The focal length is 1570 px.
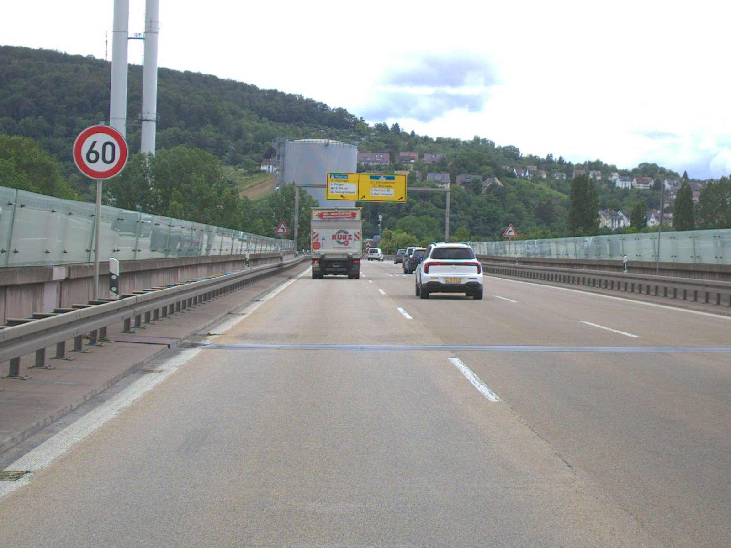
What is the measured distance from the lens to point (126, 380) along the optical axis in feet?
56.3

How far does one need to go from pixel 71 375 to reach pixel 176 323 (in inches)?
425

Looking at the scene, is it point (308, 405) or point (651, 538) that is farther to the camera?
point (308, 405)

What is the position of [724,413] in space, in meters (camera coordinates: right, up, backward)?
(3.38, -1.31, -14.78)

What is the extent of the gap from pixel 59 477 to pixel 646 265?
4875cm

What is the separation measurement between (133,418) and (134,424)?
443 millimetres

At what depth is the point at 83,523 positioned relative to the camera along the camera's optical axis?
8663mm

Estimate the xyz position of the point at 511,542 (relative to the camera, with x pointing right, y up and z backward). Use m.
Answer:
(0.77, -1.41, -8.29)

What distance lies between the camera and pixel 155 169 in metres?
21.7

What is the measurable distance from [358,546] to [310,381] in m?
9.73

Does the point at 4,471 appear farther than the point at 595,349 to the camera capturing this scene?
No

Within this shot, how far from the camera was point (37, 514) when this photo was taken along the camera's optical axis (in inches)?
351

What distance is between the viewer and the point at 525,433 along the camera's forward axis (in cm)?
1306

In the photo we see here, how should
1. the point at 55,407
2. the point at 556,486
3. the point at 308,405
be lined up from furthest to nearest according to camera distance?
the point at 308,405 → the point at 55,407 → the point at 556,486

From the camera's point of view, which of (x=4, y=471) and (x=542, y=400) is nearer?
(x=4, y=471)

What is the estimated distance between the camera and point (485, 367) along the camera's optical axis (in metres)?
20.0

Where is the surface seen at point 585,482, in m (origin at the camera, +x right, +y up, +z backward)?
(1.47, -1.39, -10.49)

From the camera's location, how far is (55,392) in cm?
1511

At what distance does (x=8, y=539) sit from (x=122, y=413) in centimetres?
611

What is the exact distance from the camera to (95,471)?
10631mm

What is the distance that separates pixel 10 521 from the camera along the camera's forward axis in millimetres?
8655

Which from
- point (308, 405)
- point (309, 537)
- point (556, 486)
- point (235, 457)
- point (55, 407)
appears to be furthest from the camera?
point (308, 405)

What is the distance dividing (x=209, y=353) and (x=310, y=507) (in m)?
12.7
